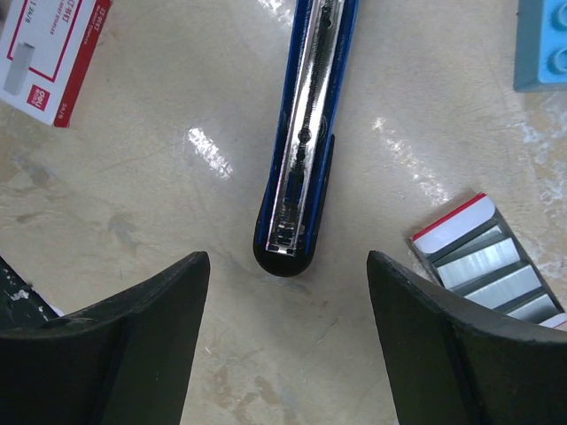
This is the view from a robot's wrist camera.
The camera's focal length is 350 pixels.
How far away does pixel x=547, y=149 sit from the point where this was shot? 6.2 in
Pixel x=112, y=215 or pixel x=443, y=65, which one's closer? Pixel x=443, y=65
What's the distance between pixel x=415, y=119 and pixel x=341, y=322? 4.2 in
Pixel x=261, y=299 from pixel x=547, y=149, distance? 6.1 in
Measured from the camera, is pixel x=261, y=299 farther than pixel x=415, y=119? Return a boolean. True
